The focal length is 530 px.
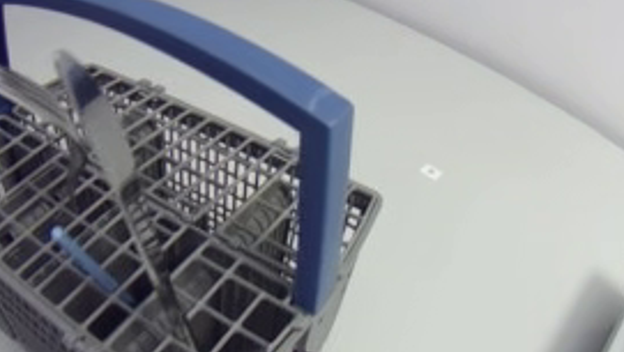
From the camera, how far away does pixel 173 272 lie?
0.205 metres

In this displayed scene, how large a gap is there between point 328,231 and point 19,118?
20.5 centimetres

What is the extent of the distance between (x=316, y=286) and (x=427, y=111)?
0.401 metres

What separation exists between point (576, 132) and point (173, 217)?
1.747 ft

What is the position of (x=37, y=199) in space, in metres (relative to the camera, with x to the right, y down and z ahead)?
(-0.132, 0.009, 0.228)

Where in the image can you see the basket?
(146,231)

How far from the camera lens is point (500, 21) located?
64.7 centimetres

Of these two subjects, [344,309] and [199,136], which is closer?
[199,136]

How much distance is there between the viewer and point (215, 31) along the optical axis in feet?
0.548

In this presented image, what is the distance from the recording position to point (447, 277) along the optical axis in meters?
0.386

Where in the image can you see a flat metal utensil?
[95, 125]

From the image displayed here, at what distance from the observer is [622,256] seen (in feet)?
1.423

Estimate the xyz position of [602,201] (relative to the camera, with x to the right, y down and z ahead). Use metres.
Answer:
(0.306, 0.020, 0.492)

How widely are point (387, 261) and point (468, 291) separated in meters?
0.066

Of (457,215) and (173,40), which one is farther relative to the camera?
(457,215)

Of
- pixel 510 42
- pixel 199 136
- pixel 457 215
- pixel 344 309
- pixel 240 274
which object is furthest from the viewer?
pixel 510 42

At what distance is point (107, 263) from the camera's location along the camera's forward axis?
0.666ft

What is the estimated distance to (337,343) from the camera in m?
0.329

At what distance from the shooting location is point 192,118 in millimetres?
296
